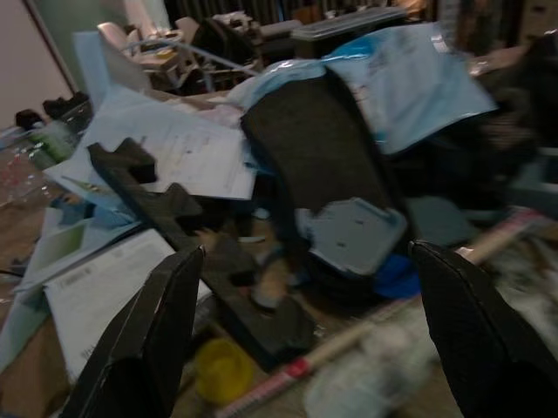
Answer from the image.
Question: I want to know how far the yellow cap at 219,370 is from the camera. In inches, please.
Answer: roughly 7.2 in

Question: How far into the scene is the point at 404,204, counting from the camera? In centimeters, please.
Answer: roughly 22.9 cm

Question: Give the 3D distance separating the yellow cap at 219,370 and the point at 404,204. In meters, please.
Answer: roughly 0.148 m

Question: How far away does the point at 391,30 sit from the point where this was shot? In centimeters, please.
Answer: roughly 30.4 cm

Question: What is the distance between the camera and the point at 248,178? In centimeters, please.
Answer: roughly 27.8 cm

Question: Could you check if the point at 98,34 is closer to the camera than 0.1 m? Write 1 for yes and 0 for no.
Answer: 0

